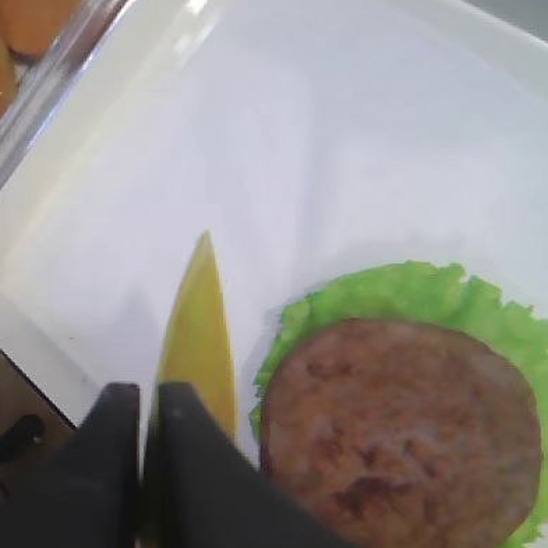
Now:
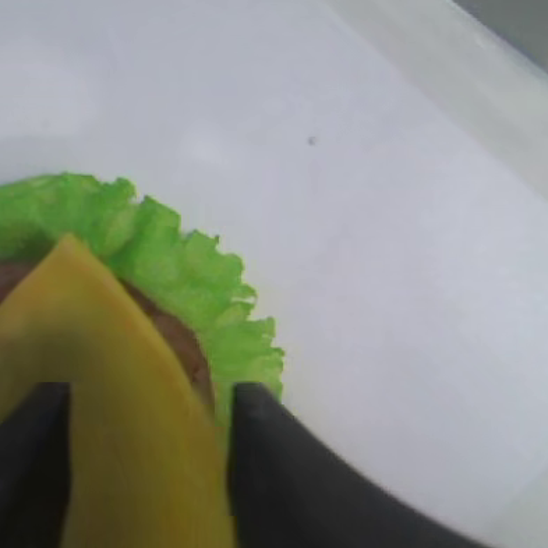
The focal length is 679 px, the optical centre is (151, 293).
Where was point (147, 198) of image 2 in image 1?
[473, 277]
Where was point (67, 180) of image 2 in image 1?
[410, 266]
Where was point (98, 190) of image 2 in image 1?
[435, 273]
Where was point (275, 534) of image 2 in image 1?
on the gripper
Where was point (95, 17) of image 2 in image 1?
[423, 159]
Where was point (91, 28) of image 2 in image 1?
[420, 166]
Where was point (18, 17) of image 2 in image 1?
[366, 163]
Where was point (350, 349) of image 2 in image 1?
out of view
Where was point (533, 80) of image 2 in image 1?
out of view
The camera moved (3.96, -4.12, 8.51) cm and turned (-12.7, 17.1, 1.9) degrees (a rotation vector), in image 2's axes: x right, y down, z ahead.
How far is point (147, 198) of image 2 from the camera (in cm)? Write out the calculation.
Match in image 1: (473, 277)
Lens distortion: small
Without the rotation = (473, 277) rotated by (12.7, -17.1, -1.9) degrees = (252, 123)
Parallax in x = 252 - 147 = 105 px
Pixels from centre = 252 - 151 = 101 px
Depth = (focal length * move right - pixels from centre * move ahead) / parallax = (679 * 3.96 - 101 * 8.51) / 105 = (2688.84 - 859.51) / 105 = 1829.33 / 105 = 17.4 cm
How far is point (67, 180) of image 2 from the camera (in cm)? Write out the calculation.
Match in image 1: (410, 266)
Lens distortion: small
Without the rotation = (410, 266) rotated by (12.7, -17.1, -1.9) degrees = (197, 112)
Parallax in x = 197 - 67 = 130 px
Pixels from centre = 197 - 151 = 46 px
Depth = (focal length * move right - pixels from centre * move ahead) / parallax = (679 * 3.96 - 46 * 8.51) / 130 = (2688.84 - 391.46) / 130 = 2297.38 / 130 = 17.7 cm
